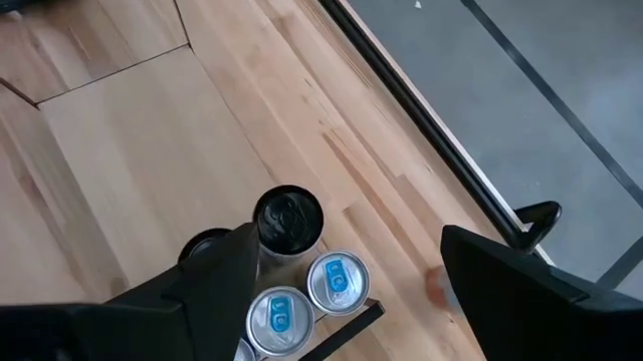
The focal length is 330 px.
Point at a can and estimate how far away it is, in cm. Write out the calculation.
Pixel: (338, 279)
Opposite edges: (338, 251), (338, 315)
Size in pixels = 315 - 251 = 64 px
True size ~ 5.0 cm
Distance = focal length * true size / size in pixels = 330 * 5.0 / 64 = 25.8 cm
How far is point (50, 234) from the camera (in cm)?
39.8
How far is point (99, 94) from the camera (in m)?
0.412
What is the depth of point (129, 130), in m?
0.405
